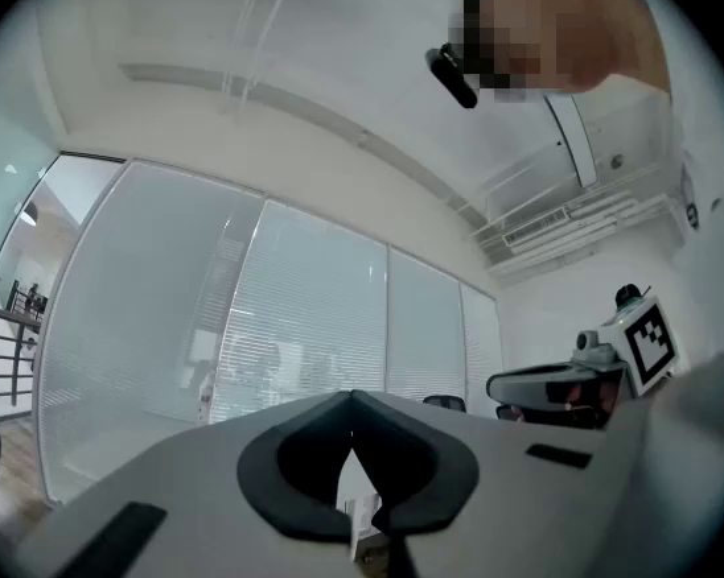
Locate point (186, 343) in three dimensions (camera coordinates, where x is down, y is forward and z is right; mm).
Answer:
(276, 805, -912)

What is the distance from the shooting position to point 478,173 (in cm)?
225.3

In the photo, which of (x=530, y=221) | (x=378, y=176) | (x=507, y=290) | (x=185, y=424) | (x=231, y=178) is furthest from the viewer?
(x=507, y=290)

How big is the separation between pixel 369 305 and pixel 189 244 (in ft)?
4.232

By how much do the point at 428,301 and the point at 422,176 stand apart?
181.8 cm

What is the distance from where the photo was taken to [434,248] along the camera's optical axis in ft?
7.623

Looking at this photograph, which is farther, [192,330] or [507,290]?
[507,290]

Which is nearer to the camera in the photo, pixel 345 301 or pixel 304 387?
pixel 304 387

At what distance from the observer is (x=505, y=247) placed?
10.840 feet

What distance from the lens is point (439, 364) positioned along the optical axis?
1774mm

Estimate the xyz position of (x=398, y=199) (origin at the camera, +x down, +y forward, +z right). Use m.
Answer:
(-1.050, 2.232, 0.428)

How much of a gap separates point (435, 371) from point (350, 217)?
1.615 m

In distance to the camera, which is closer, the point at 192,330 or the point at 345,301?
the point at 192,330

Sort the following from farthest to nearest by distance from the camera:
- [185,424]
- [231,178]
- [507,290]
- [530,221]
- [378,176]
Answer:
[507,290] → [530,221] → [378,176] → [231,178] → [185,424]

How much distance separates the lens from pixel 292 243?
52.65 inches

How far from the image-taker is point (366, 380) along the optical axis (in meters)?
1.318

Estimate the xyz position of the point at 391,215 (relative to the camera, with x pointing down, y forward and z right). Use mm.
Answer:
(-781, 2053, 317)

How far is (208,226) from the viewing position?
1038 mm

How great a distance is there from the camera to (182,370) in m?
0.752

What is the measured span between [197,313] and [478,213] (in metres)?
3.843

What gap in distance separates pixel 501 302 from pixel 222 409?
3998 mm

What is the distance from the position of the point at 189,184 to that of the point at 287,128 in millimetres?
1165

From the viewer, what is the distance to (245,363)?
3.104ft
